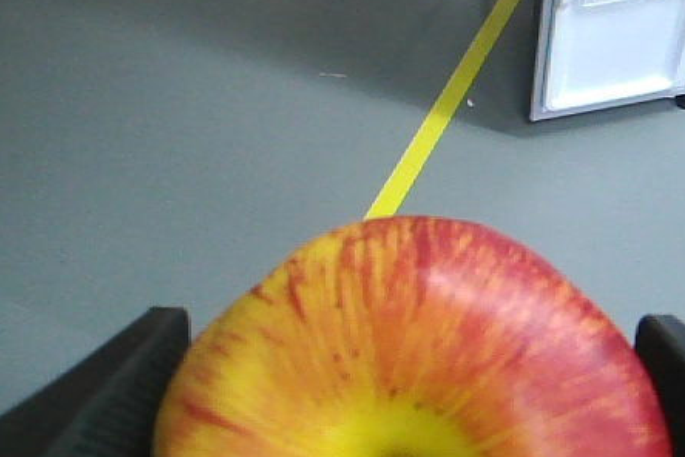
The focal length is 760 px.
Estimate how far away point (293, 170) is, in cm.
168.1
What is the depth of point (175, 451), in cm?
9.1
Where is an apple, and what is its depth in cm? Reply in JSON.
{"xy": [412, 402], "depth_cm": 9.3}
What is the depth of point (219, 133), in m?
1.775
